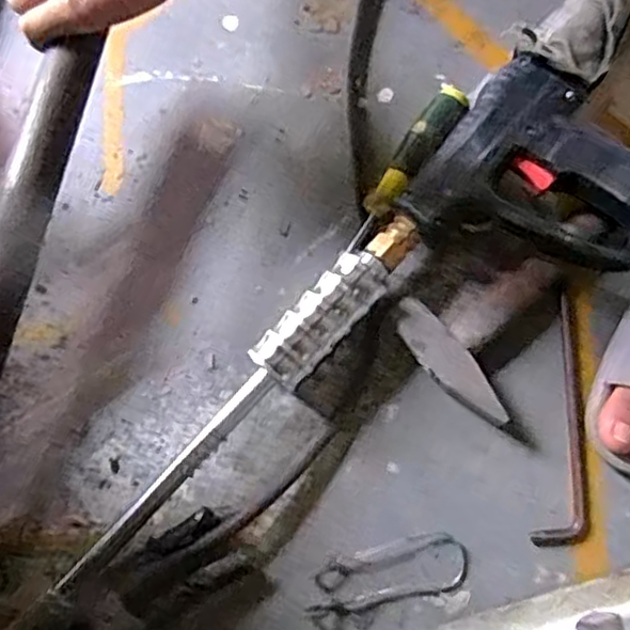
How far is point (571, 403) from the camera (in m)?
0.493
